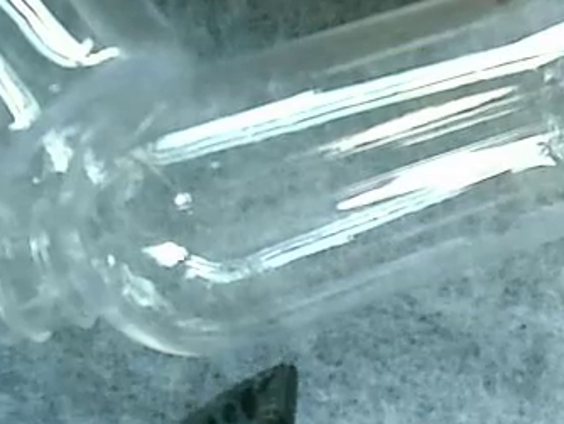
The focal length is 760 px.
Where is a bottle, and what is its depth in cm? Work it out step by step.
Pixel: (325, 171)
Edge pixels: (311, 37), (380, 293)
Size in pixels = √((380 - 311)² + (293 - 37)²) = 265 px
Real size ≈ 4.8 cm
Depth = focal length × real size / size in pixels = 760 × 4.8 / 265 = 13.8 cm
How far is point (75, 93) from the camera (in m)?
0.129
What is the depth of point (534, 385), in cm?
13.7
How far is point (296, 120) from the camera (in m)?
0.134
